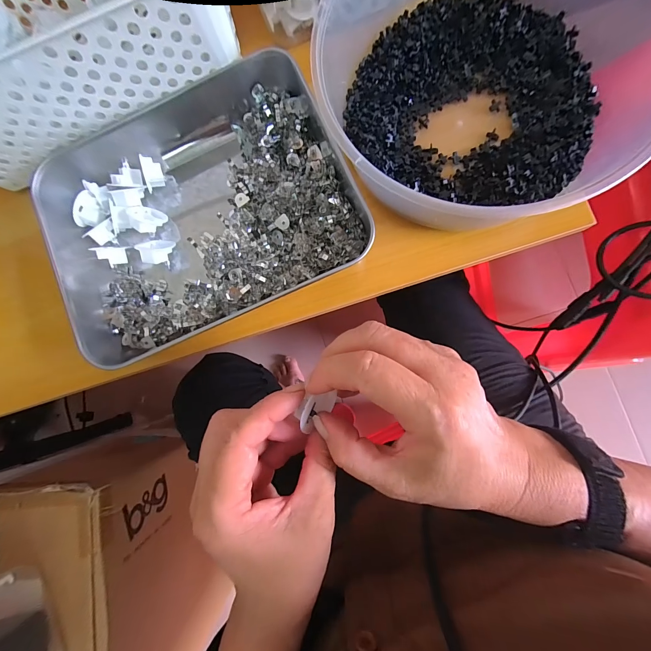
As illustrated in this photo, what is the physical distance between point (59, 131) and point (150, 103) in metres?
0.079

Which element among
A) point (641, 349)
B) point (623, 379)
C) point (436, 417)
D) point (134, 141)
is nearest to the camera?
point (436, 417)

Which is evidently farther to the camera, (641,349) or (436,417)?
(641,349)

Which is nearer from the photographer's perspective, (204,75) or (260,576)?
(260,576)

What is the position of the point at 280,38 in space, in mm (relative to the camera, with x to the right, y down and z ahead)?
(-43, -278, 299)

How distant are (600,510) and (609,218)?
0.996ft

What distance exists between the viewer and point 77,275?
27.1 centimetres

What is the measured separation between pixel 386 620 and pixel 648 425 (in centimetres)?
152.1

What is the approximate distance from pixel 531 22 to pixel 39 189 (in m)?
0.436

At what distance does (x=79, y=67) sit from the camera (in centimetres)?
21.6

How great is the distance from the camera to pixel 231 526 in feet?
0.475

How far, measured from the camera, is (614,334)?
12.92 inches

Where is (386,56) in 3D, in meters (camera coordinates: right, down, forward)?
(0.053, -0.233, 0.267)

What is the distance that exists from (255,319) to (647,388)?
4.963 ft

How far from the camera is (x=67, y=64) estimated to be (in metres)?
0.212

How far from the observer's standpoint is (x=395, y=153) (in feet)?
0.866

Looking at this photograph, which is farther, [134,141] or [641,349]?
[641,349]

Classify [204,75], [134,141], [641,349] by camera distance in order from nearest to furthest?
1. [204,75]
2. [134,141]
3. [641,349]

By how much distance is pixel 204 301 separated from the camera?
0.280 m

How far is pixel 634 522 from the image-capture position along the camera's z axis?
0.161 meters

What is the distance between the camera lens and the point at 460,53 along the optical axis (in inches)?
10.73

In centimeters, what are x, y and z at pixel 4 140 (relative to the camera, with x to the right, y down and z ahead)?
(-26.1, -15.1, 25.1)

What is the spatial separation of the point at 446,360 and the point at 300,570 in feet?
0.419
